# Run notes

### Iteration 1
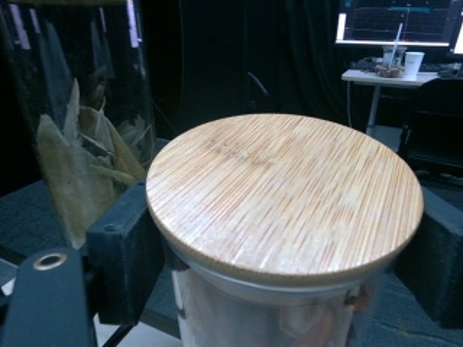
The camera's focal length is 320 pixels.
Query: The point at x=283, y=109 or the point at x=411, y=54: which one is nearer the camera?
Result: The point at x=411, y=54
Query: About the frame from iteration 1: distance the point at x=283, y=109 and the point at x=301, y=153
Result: 2.243 m

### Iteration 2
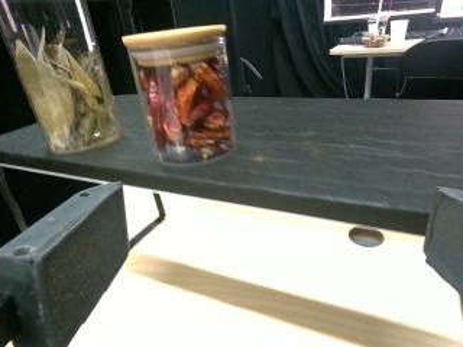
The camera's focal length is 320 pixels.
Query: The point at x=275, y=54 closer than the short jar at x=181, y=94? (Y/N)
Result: N
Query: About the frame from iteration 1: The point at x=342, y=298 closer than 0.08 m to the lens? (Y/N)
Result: Y

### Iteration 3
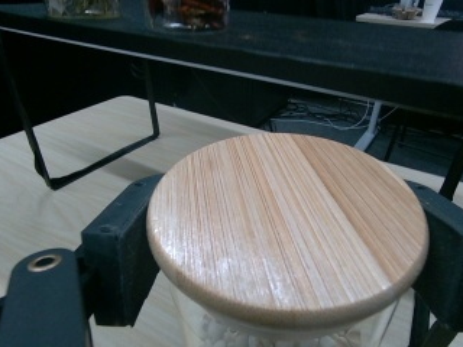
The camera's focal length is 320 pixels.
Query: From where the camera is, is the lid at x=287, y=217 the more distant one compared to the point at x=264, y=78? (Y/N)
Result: N
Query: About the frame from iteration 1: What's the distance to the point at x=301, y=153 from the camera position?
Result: 0.072 m
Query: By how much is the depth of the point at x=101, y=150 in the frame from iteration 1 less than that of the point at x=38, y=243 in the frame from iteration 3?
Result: 0.186 m
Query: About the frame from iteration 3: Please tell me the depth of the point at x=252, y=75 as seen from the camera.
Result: 0.189 m
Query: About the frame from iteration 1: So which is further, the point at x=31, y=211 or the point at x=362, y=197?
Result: The point at x=31, y=211
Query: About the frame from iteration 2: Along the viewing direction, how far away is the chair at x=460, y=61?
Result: 1.195 m
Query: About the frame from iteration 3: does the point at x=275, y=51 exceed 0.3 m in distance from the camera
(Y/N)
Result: N
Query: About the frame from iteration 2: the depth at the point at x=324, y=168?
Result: 0.194 m
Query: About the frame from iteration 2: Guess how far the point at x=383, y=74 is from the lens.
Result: 1.750 m
